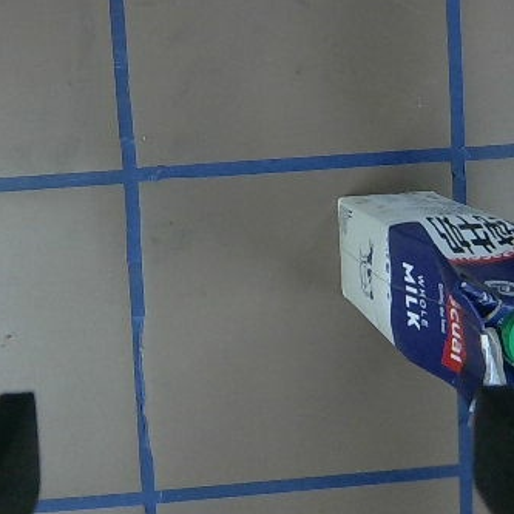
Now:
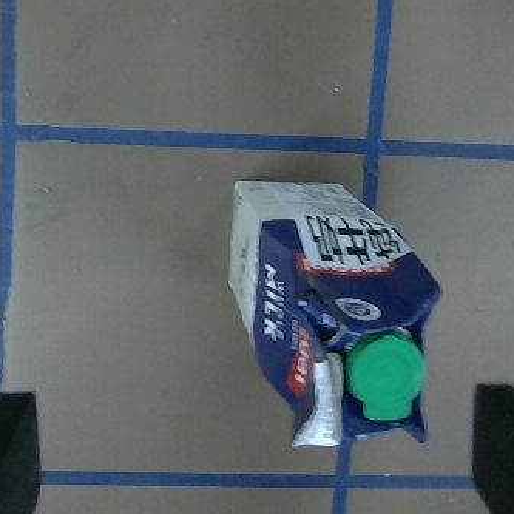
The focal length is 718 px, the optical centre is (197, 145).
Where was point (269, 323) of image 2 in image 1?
[411, 315]
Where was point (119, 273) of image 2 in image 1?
[241, 294]
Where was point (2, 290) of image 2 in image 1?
[136, 321]
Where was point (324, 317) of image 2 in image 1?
[484, 295]
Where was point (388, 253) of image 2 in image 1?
[510, 241]
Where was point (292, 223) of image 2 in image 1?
[417, 224]
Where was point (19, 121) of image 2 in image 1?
[139, 164]
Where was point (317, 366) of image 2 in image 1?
[483, 338]
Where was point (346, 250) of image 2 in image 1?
[472, 242]
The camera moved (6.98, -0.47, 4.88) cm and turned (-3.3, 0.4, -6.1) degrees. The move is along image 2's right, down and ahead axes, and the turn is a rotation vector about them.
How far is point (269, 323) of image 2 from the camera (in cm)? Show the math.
In image 1: (411, 315)
Lens distortion: small
Without the rotation = (411, 315) rotated by (3.3, -0.4, 6.1) degrees = (386, 293)
Parallax in x = 386 - 269 = 117 px
Pixels from centre = 386 - 197 = 189 px
Depth = (focal length * move right - pixels from centre * move ahead) / parallax = (718 * 6.98 - 189 * 4.88) / 117 = (5011.64 - 922.32) / 117 = 4089.32 / 117 = 35.0 cm
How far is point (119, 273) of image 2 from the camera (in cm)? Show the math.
In image 1: (241, 294)
Lens distortion: small
Without the rotation = (241, 294) rotated by (3.3, -0.4, 6.1) degrees = (222, 255)
Parallax in x = 222 - 119 = 103 px
Pixels from centre = 222 - 197 = 25 px
Depth = (focal length * move right - pixels from centre * move ahead) / parallax = (718 * 6.98 - 25 * 4.88) / 103 = (5011.64 - 122) / 103 = 4889.64 / 103 = 47.5 cm
